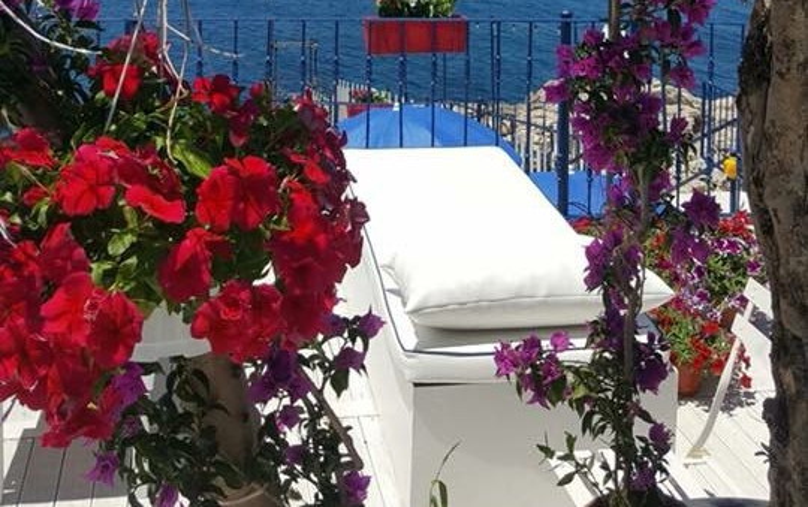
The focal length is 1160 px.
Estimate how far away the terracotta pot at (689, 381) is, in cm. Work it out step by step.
Endpoints: (689, 364), (689, 397)
Real size ≈ 10.4 cm
Size in the image = 397 - 364 = 33 px
Distance from the camera = focal length × real size / size in the image = 1160 × 10.4 / 33 = 365.6 cm
